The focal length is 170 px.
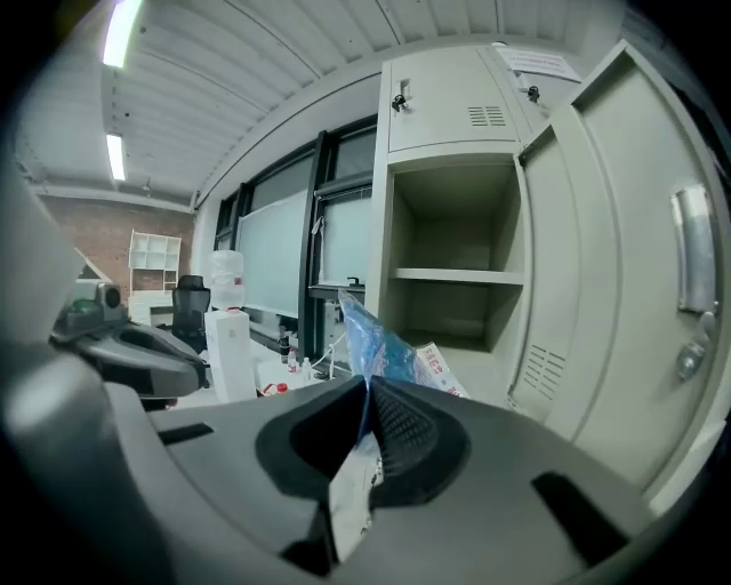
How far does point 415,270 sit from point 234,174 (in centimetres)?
311.8

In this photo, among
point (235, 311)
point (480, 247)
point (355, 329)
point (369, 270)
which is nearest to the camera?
point (355, 329)

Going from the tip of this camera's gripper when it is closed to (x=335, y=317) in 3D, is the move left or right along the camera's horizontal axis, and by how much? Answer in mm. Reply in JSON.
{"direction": "left", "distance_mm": 301}

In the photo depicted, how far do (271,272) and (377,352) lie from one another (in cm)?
195.7

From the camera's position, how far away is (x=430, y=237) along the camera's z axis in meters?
0.657

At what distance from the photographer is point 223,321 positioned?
102.2 centimetres

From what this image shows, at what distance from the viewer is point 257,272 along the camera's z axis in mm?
1878

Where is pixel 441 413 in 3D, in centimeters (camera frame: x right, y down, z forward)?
(3.0, 5.0, 6.0)

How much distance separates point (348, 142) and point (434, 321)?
1797 mm

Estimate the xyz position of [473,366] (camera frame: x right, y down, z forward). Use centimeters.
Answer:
(24.8, 17.5, 35.7)

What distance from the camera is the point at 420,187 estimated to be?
1.275 ft

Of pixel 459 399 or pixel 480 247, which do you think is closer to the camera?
pixel 459 399

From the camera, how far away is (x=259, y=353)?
1.516 meters

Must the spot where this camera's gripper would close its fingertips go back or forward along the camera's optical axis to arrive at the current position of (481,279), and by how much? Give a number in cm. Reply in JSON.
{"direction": "forward", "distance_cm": 18.3}

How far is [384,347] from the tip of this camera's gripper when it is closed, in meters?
0.028

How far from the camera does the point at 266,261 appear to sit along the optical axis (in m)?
1.775

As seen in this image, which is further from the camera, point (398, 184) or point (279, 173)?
point (279, 173)

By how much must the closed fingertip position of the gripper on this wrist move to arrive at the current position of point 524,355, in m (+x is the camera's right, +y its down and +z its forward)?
(0.252, 0.047, 0.102)

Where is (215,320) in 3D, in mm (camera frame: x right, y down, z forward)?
(-1089, 198, 983)

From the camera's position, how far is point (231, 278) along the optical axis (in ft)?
3.646

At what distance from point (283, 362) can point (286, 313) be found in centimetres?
47.9

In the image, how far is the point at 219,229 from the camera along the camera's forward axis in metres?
2.543

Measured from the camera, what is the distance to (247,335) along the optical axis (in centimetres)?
118.1

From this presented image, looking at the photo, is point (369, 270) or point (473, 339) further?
point (473, 339)

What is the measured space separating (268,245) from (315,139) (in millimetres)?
1262

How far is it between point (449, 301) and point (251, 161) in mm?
2771

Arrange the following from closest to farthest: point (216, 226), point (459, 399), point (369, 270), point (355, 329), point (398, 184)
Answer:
point (459, 399) → point (355, 329) → point (369, 270) → point (398, 184) → point (216, 226)
